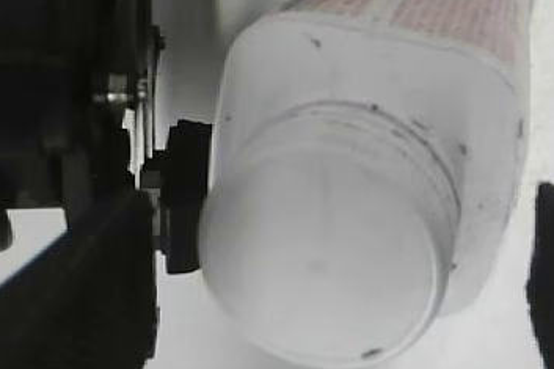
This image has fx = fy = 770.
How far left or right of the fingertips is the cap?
0.3 cm left.
